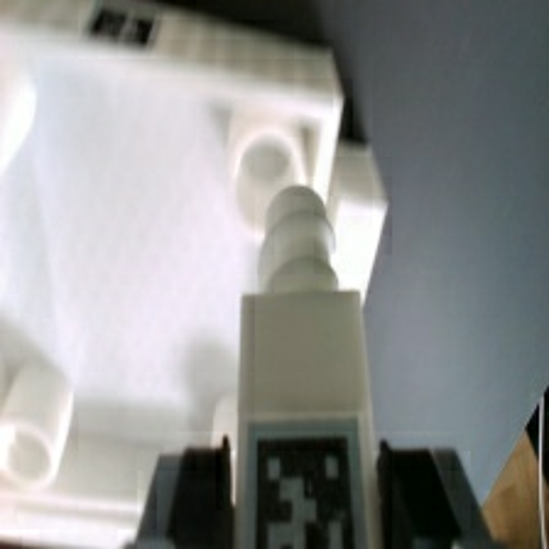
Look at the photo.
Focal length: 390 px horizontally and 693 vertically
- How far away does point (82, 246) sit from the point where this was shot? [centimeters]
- 18.8 centimeters
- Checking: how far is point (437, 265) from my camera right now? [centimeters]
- 21.4 centimeters
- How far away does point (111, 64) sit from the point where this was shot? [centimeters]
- 14.5 centimeters
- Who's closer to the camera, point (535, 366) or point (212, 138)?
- point (212, 138)
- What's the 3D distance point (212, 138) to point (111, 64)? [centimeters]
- 4.5 centimeters
